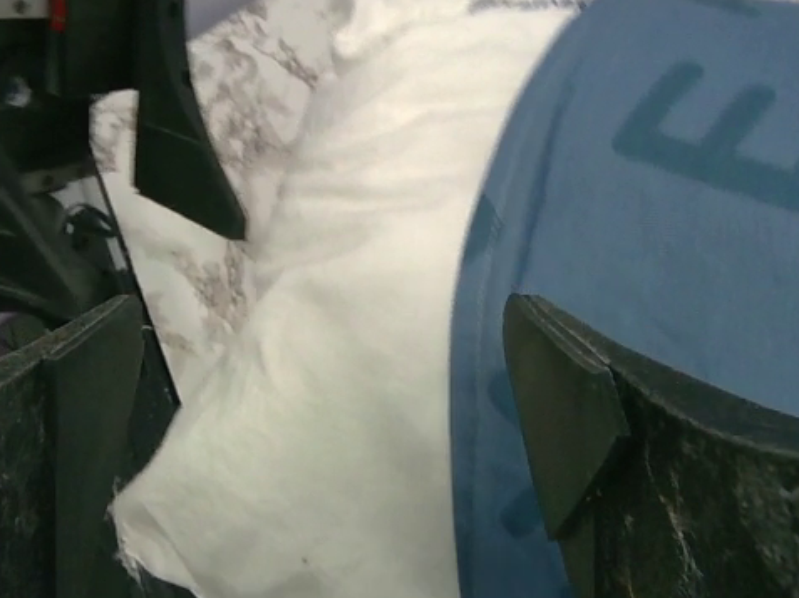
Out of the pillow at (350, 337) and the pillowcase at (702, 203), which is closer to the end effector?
Looks like the pillow.
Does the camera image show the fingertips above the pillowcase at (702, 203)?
No.
